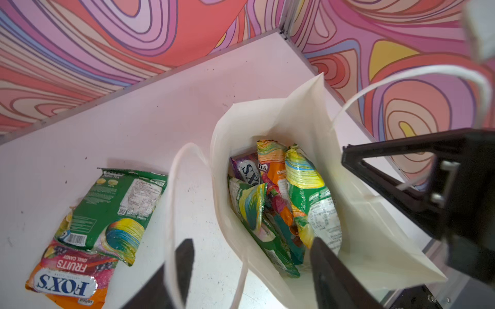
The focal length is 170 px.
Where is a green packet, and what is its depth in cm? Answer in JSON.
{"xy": [112, 214], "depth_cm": 31.5}
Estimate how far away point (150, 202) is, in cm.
35.1
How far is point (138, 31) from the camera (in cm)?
40.5
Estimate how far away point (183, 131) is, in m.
0.44
